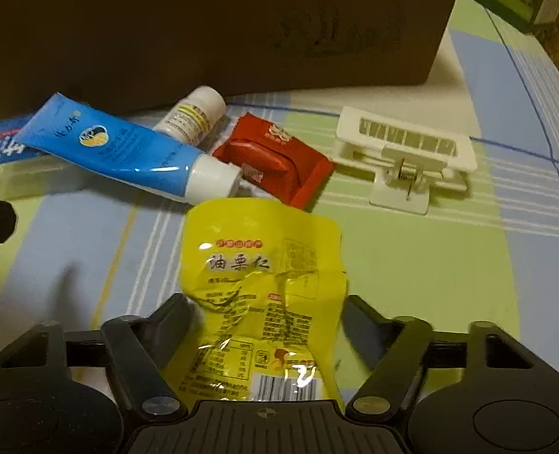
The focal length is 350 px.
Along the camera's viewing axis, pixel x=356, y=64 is 227 millimetres out.
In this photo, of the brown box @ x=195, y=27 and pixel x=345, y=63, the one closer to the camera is the brown box @ x=195, y=27.
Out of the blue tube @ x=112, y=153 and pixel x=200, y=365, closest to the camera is pixel x=200, y=365.
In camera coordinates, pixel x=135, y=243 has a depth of 180 millimetres.
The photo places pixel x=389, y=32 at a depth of 204 millimetres.
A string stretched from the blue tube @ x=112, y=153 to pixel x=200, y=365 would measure 119 millimetres.
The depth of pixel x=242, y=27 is 186 millimetres.
